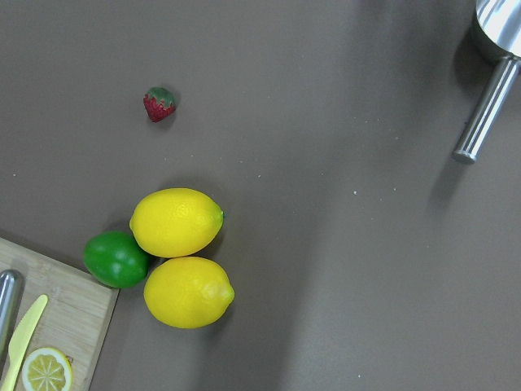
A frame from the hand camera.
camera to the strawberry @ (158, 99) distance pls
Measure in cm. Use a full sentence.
The distance between the lens and the strawberry @ (158, 99) is 38.5 centimetres.

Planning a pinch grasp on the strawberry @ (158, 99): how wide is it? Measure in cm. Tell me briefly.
The strawberry @ (158, 99) measures 2.9 centimetres across.

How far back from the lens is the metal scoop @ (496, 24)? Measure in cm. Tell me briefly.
The depth at the metal scoop @ (496, 24) is 32.5 centimetres.

